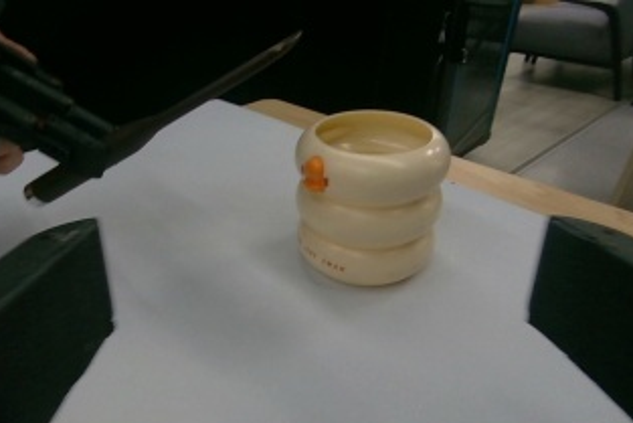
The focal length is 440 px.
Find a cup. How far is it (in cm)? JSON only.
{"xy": [371, 203], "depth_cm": 27.1}
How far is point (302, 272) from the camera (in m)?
0.33
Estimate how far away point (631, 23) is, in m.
2.57
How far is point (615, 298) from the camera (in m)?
0.07
